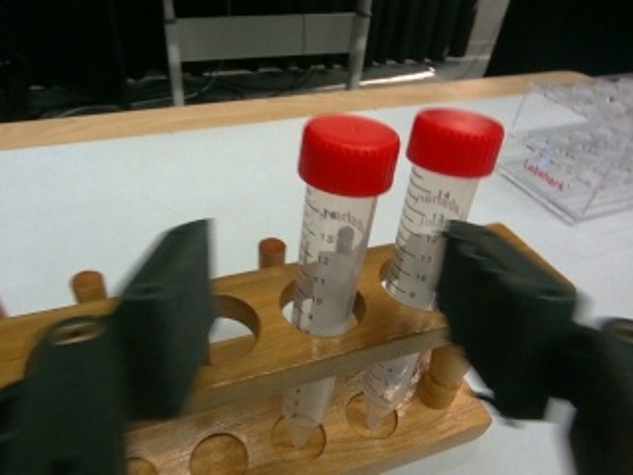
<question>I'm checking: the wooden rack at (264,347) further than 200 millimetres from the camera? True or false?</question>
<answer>False.</answer>
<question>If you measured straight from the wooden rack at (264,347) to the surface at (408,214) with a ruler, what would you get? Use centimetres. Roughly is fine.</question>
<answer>5 centimetres.</answer>
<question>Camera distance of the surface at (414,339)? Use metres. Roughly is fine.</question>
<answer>0.11 metres.</answer>
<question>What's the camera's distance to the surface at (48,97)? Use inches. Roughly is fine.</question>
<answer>69 inches.</answer>
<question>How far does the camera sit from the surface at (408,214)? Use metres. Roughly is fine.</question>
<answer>0.11 metres.</answer>
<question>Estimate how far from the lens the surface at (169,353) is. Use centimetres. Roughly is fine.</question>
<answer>7 centimetres.</answer>
